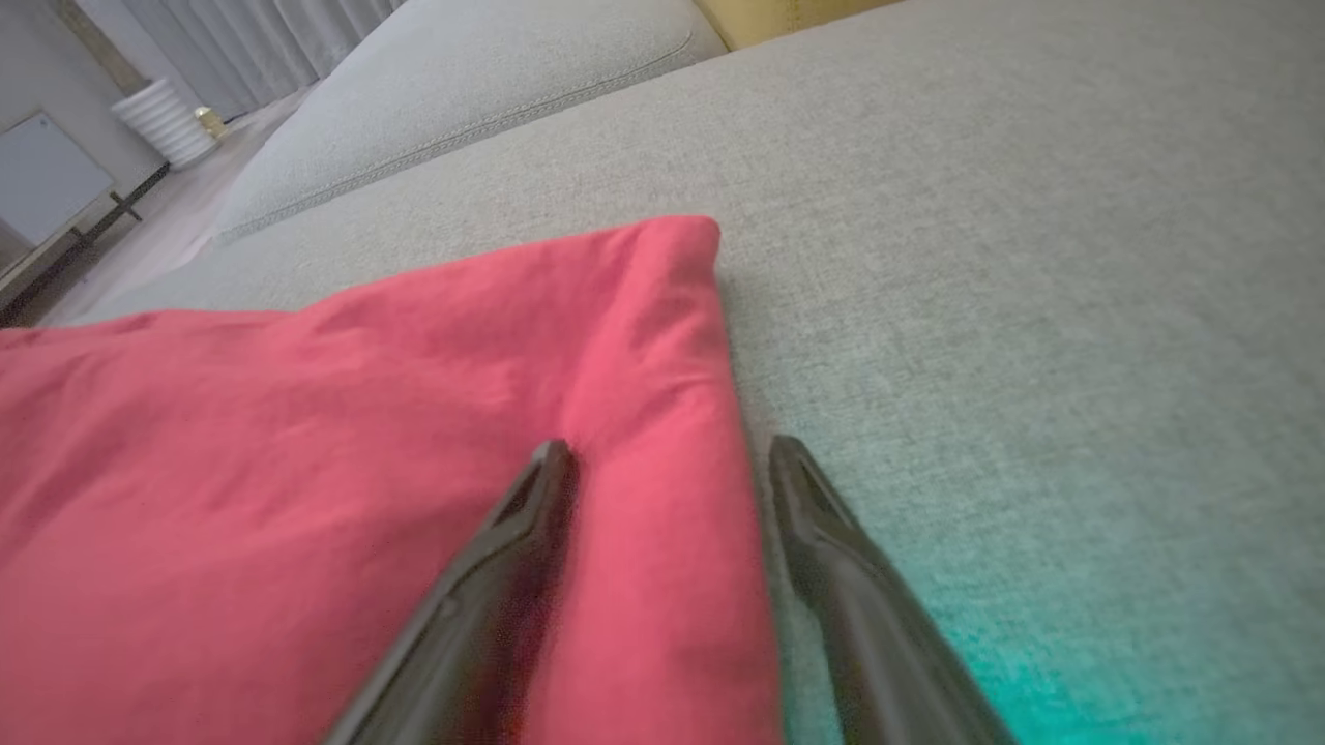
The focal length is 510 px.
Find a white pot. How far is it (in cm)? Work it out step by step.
Location: (153, 112)
Edge pixels: (147, 140), (188, 107)
Span in the image = √((188 - 147)² + (140 - 107)²) = 53 px
Real span ≈ 26.9 cm
Depth = focal length · real span / span in the image = 510 · 26.9 / 53 = 258.8 cm
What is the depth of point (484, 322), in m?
0.116
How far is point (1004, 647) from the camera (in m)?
0.074
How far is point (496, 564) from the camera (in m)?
0.078
